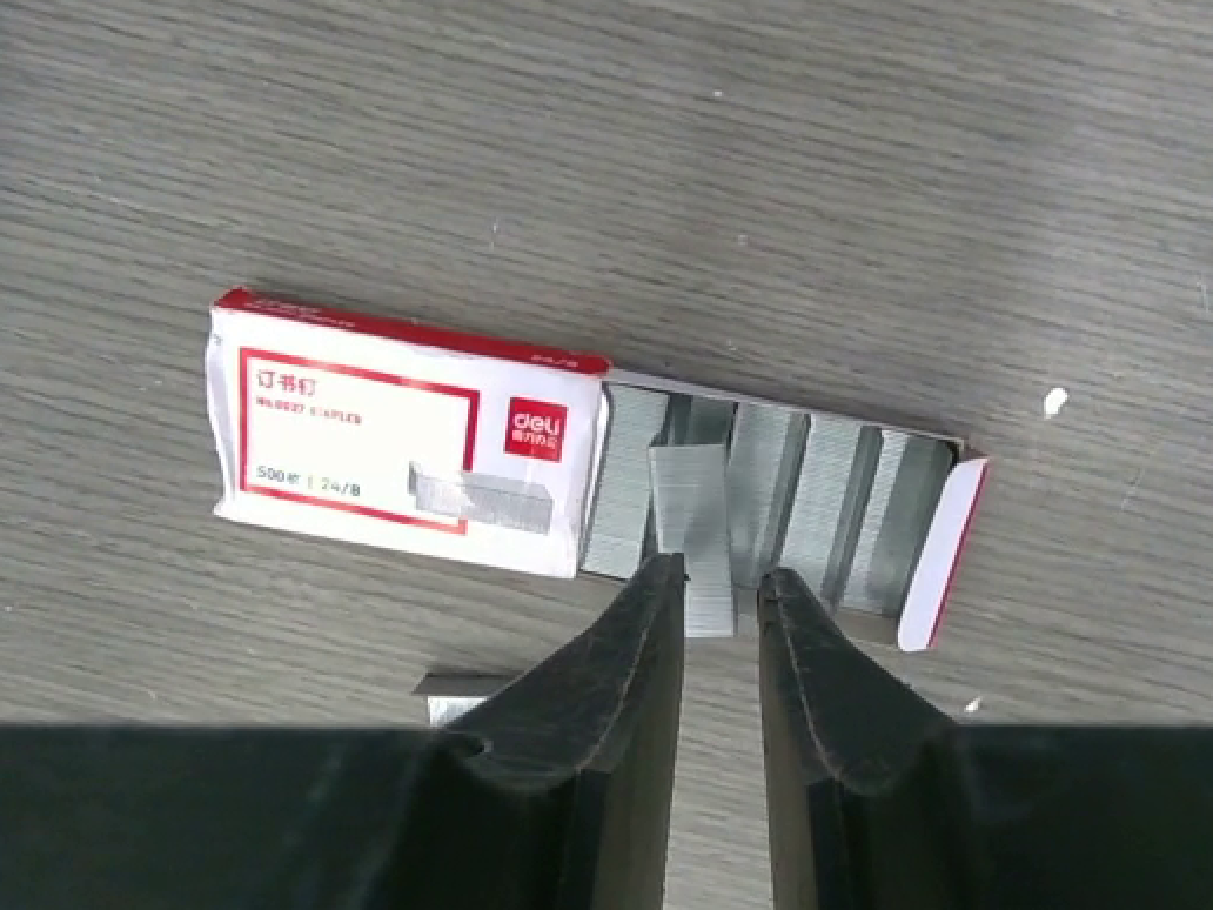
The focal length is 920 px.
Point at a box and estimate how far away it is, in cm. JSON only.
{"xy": [426, 440], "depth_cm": 15.9}
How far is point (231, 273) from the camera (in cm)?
16.5
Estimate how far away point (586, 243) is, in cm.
15.9
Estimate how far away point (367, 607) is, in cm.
18.4
